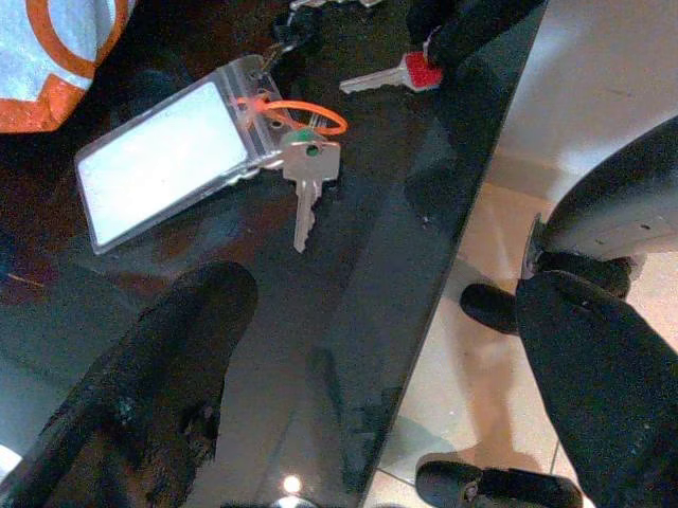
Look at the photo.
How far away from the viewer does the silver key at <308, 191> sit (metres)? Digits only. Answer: 0.184
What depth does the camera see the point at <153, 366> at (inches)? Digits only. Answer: 2.5
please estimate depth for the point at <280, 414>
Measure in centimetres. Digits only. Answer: 17.2
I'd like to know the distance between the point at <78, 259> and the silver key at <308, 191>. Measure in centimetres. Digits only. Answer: 11.3
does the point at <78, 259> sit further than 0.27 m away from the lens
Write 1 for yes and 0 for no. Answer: 0
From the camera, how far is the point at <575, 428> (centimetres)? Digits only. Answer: 7.5
